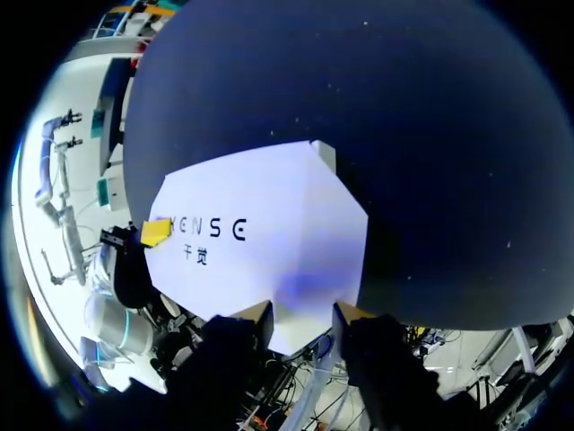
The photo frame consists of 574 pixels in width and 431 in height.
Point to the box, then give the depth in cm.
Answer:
(269, 233), 12.4 cm

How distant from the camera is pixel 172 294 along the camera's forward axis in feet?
0.549

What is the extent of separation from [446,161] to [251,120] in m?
0.175

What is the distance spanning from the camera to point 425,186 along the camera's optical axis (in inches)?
4.44

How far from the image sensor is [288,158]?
0.121m

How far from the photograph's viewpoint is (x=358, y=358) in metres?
0.064

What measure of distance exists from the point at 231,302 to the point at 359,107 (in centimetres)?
18.1

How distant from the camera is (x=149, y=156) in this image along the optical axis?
0.912 ft

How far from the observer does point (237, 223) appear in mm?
134

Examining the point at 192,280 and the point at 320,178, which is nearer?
the point at 320,178

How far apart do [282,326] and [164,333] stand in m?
2.628

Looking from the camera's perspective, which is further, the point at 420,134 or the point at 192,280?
the point at 192,280

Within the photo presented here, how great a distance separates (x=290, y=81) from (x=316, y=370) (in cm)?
108.7

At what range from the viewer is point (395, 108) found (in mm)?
104

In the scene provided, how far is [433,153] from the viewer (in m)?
0.103

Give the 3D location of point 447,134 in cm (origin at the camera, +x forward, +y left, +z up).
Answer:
(9.2, -10.8, 7.0)

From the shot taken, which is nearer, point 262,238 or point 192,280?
point 262,238

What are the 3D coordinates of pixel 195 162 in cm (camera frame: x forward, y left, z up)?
(21.0, 13.7, 8.8)
